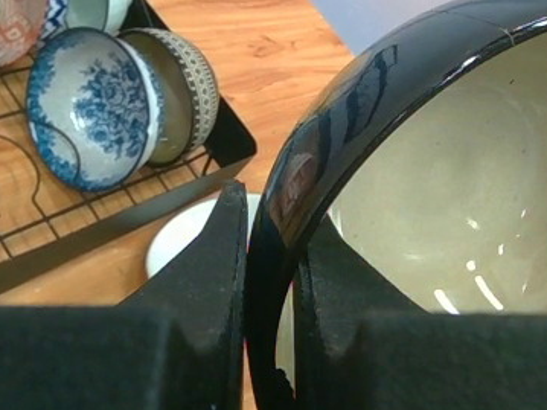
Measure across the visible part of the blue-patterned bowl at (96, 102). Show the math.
True size ≈ 11.6 cm
Edge pixels: (37, 56), (143, 162)
Size in the image = √((143 − 37)² + (162 − 56)²) = 150 px
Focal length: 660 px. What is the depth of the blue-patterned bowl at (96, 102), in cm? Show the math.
Distance from the camera = focal length × true size ÷ size in the image = 660 × 11.6 ÷ 150 = 51.0 cm
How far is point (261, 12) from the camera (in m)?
0.835
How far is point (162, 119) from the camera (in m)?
0.467
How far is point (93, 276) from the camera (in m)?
0.471
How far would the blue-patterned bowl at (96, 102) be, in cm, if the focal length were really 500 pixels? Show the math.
Distance from the camera = focal length × true size ÷ size in the image = 500 × 11.6 ÷ 150 = 38.7 cm
